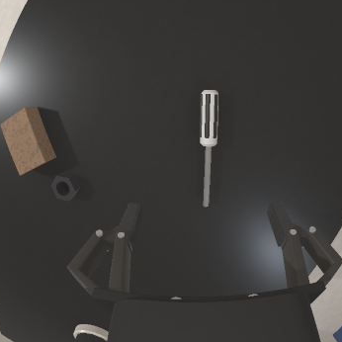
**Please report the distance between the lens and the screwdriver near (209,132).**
approximately 9.3 inches

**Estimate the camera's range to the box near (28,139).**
approximately 9.1 inches

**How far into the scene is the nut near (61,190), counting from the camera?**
approximately 10.8 inches

